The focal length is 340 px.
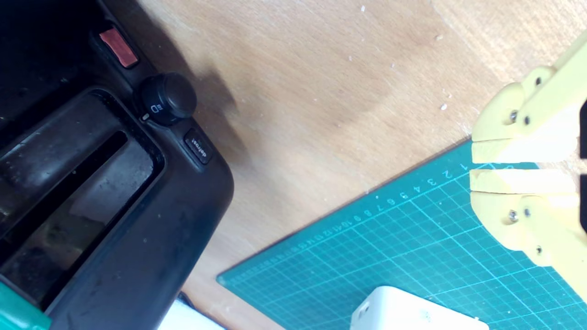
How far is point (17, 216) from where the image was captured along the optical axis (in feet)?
0.611

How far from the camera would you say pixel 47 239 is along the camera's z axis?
196 mm

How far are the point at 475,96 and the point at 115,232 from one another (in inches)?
10.78

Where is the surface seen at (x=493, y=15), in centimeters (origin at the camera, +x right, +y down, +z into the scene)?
(13.7, -10.2, 22.1)

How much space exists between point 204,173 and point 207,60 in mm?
103

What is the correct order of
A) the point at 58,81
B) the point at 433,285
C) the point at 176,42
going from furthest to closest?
the point at 433,285, the point at 176,42, the point at 58,81

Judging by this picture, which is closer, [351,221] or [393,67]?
[393,67]

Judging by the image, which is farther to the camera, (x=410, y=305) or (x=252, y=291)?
(x=252, y=291)

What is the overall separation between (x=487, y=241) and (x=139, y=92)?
0.344 m

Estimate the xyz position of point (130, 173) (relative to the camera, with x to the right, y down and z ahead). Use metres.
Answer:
(-0.110, 0.000, 0.247)

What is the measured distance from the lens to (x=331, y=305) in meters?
0.498

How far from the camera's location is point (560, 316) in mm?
368

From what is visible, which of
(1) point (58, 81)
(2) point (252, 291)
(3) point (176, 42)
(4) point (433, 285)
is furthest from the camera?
(2) point (252, 291)

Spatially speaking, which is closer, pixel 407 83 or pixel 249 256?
pixel 407 83

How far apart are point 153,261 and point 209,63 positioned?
17.7cm

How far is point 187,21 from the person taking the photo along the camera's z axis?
291mm

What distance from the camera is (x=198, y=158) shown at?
29.3 cm

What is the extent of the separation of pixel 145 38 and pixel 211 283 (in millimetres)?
405

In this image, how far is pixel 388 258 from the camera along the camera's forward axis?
0.395 metres

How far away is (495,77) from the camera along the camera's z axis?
24.4 cm

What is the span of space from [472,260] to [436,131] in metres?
0.163

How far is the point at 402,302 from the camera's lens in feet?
1.348

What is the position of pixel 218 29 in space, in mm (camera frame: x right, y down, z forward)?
(-55, -120, 286)
